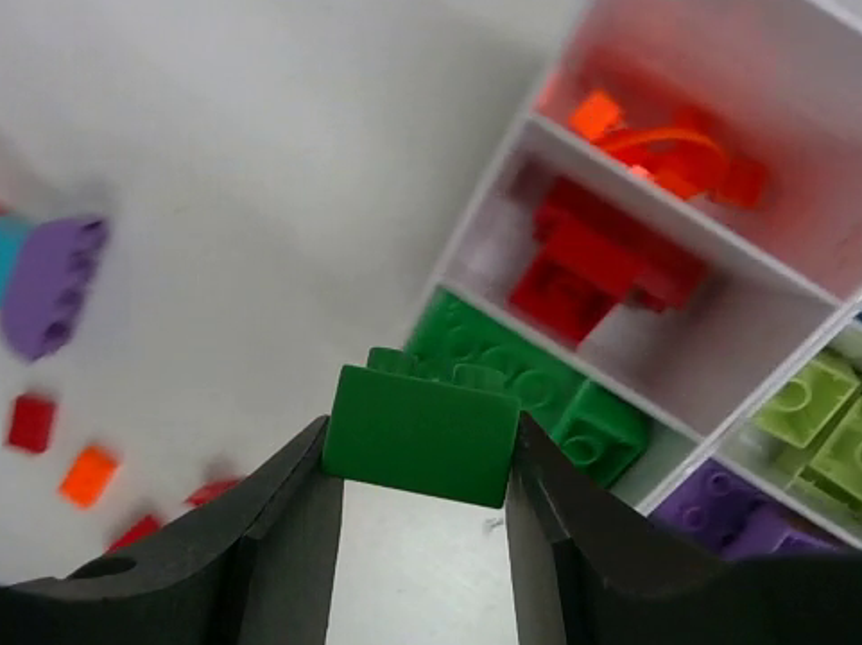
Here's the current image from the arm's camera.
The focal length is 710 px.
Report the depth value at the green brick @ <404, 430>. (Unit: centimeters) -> About 12 cm
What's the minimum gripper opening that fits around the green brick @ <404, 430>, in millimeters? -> About 18 mm
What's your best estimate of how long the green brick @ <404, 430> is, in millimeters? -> About 32 mm
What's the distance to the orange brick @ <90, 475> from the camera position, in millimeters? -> About 319 mm
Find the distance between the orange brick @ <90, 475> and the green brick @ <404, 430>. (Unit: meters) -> About 0.26 m
